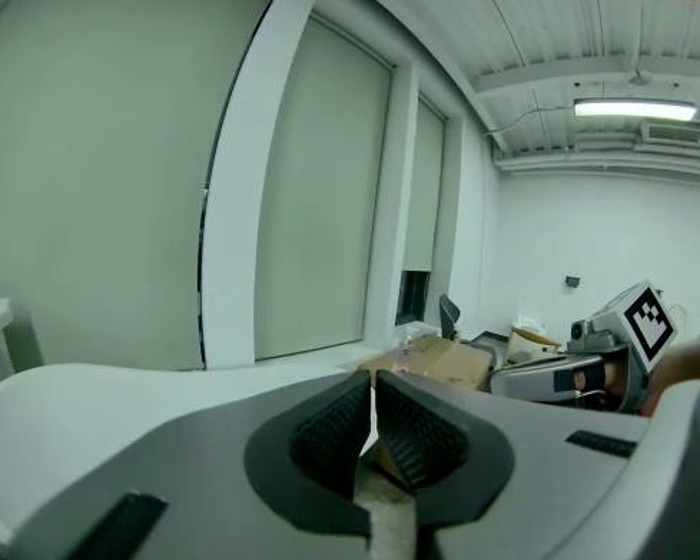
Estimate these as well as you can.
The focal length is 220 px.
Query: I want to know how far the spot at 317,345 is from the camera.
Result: The spot at 317,345 sits about 135.5 cm away.
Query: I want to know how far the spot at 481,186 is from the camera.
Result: The spot at 481,186 sits about 204.4 cm away.
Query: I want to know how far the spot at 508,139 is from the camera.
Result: The spot at 508,139 sits about 204.4 cm away.
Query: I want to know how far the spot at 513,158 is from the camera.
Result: The spot at 513,158 sits about 205.3 cm away.
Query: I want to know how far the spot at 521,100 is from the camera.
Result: The spot at 521,100 sits about 136.9 cm away.
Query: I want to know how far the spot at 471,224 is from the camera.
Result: The spot at 471,224 sits about 197.9 cm away.
